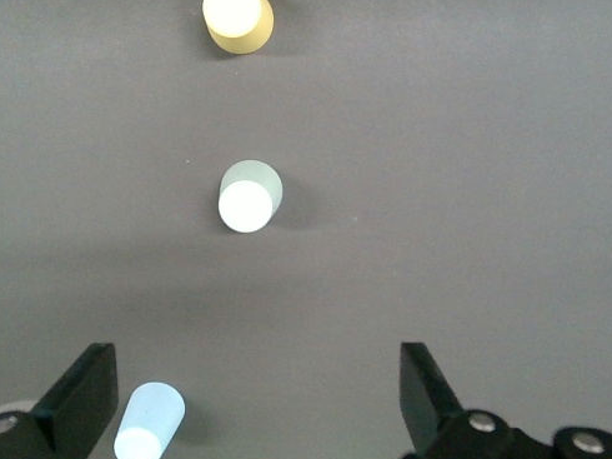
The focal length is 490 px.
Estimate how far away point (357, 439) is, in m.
0.656
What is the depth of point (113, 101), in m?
0.575
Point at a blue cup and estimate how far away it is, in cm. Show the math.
Position in the image: (149, 425)
Edge pixels: (124, 414), (171, 438)
Apparent span = √((171 - 124)² + (438 - 414)²) = 53 px
True span ≈ 6.5 cm
Depth = focal length × true span / apparent span = 490 × 6.5 / 53 = 60.1 cm
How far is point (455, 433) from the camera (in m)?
0.103
